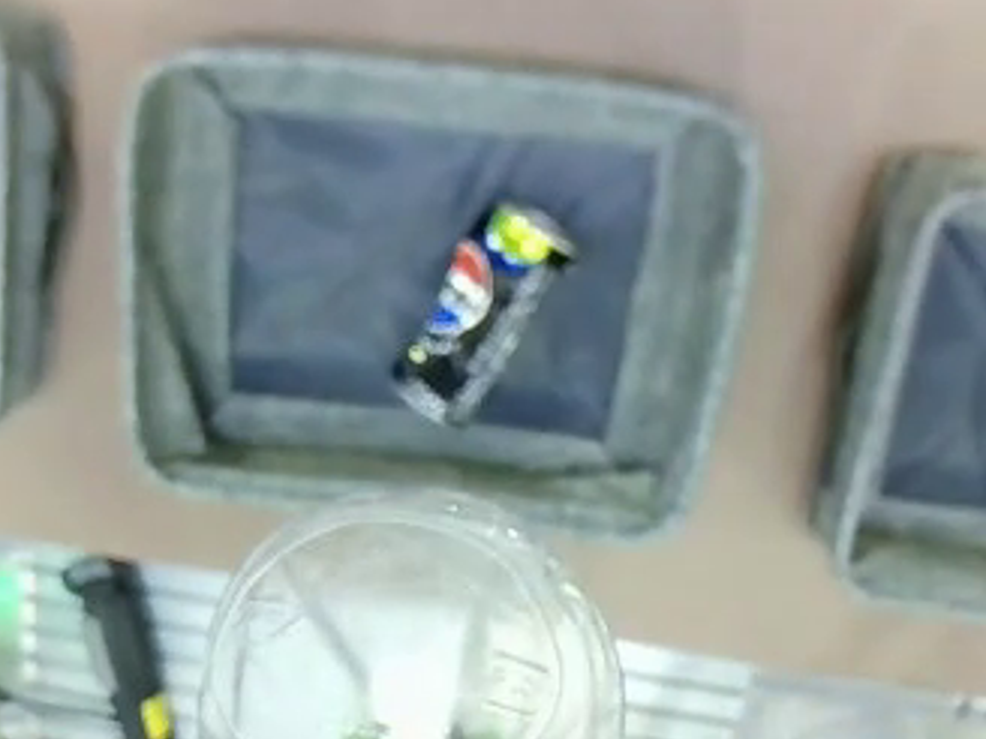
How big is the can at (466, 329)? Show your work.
Physical size ≈ 11.8 cm
Endpoints: (416, 410), (540, 211)
Size in the image = √((540 - 416)² + (410 - 211)²) = 234 px
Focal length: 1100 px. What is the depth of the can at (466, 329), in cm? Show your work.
Distance = focal length · physical size / size in the image = 1100 · 11.8 / 234 = 55.5 cm
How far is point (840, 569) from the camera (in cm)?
52.4
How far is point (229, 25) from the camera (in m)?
0.521
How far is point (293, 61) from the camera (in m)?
0.445
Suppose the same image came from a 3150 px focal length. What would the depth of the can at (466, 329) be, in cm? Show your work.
Distance = focal length · physical size / size in the image = 3150 · 11.8 / 234 = 158.8 cm
